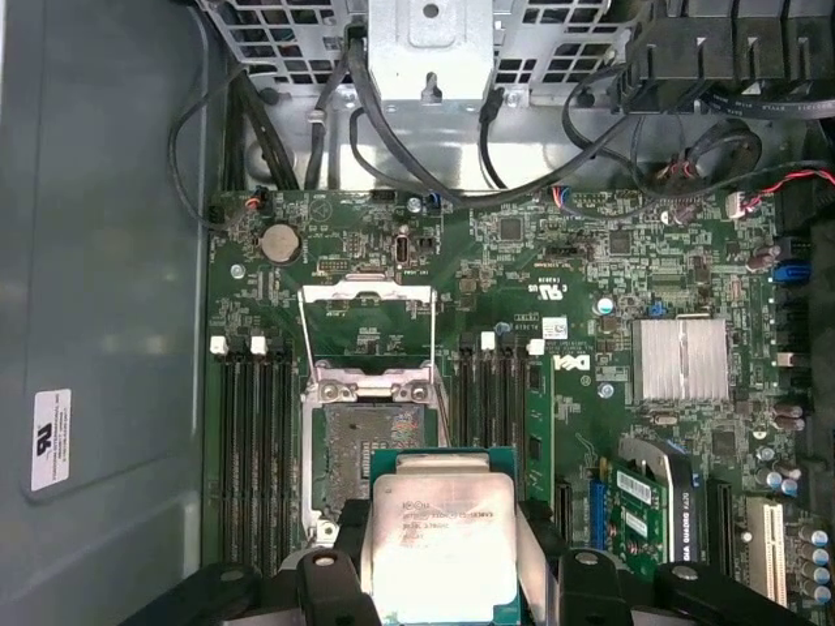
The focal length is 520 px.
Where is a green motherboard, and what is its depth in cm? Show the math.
Pixel: (543, 290)
Edge pixels: (207, 382), (778, 384)
Span in the image = sqrt((778 - 207)^2 + (384 - 382)^2) = 571 px
Actual span: about 30.0 cm
Distance = focal length * actual span / span in the image = 520 * 30.0 / 571 = 27.3 cm
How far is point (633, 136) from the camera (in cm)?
27.0
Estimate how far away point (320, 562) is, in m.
0.108
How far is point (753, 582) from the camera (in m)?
0.259
